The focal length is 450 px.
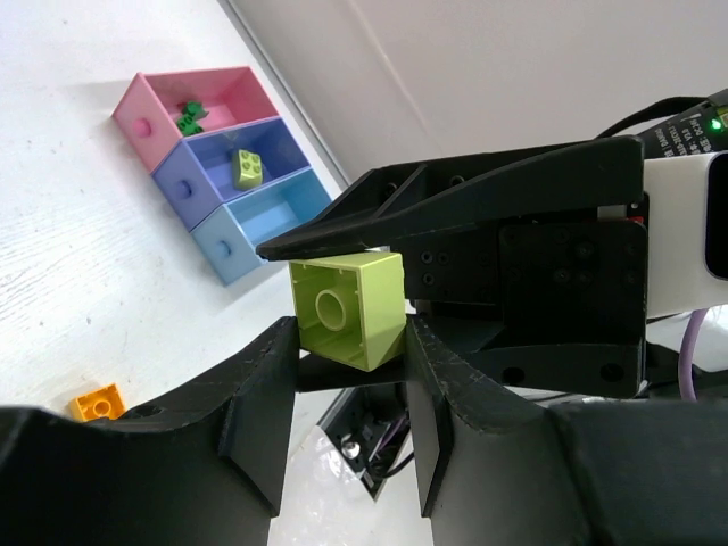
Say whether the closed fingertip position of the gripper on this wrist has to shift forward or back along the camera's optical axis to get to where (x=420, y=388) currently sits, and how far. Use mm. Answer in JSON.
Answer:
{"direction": "back", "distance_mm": 56}

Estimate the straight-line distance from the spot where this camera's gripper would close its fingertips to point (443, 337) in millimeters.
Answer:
36

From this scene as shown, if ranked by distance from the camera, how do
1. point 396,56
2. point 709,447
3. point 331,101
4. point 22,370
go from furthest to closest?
1. point 331,101
2. point 396,56
3. point 22,370
4. point 709,447

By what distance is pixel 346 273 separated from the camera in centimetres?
13.7

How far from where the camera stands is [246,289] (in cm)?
52.9

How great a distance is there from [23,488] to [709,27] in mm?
742

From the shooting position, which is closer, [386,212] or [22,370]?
[386,212]

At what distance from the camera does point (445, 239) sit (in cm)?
18.6

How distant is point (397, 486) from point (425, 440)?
0.56m

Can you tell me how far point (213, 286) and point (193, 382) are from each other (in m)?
0.43

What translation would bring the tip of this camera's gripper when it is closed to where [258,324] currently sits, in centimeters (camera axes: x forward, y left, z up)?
(37.6, 12.2, -3.7)

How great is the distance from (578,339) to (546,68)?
58.4cm

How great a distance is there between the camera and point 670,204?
5.84 inches

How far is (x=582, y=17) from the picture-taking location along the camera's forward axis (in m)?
0.57

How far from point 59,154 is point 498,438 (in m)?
0.51

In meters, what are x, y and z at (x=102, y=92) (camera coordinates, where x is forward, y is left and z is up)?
(0.479, 0.288, 0.203)

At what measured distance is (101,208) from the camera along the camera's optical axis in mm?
434

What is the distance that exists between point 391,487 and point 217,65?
629 mm

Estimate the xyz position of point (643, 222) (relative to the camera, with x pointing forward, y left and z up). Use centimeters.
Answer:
(14.8, -9.3, 1.9)

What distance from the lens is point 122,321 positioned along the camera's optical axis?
413 mm

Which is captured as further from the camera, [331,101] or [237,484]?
[331,101]

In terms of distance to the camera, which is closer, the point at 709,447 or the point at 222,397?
the point at 709,447

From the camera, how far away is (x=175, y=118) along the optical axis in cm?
53.4

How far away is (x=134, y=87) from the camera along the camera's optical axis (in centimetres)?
44.0

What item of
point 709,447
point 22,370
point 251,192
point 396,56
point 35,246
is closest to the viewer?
point 709,447

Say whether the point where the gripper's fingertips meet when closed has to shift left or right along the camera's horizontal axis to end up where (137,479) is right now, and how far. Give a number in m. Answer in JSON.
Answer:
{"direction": "left", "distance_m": 0.020}

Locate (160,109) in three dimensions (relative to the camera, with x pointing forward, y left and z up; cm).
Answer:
(43.7, 20.4, 16.8)
